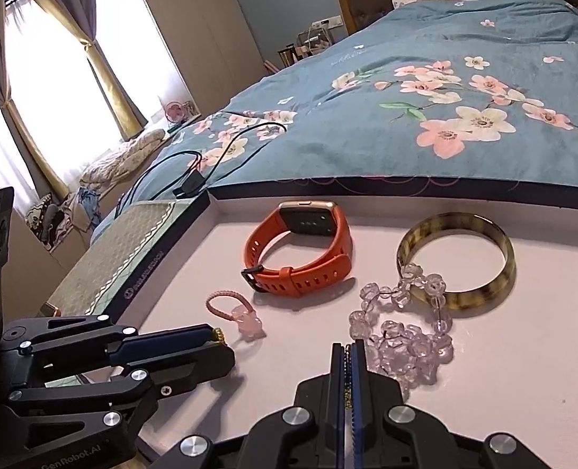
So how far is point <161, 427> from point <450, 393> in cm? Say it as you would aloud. fifteen centimetres
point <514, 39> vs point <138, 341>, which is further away point <514, 39>
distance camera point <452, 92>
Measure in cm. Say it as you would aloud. forty-six centimetres
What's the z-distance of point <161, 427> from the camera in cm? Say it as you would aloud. fifteen centimetres
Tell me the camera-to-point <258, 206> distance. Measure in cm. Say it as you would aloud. twenty-six centimetres
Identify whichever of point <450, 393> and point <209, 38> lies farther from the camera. point <209, 38>
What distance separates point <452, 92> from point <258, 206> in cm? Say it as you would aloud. forty-two centimetres
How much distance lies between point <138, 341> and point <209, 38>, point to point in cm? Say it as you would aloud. two hundred seventy-three centimetres
